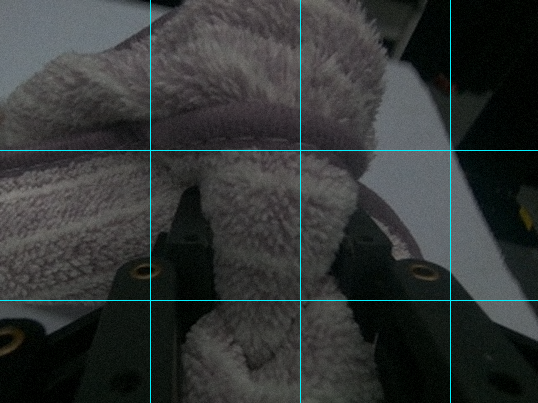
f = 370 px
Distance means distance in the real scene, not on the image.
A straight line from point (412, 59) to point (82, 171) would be 1.990 meters long.
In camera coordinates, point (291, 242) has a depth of 0.072 meters.
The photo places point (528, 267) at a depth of 1.175 meters.
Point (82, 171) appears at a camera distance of 0.081 meters.
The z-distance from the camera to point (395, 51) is 1.676 meters.
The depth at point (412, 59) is 1.810 meters.
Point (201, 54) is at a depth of 0.075 meters.
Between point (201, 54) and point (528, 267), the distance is 1.375 meters.
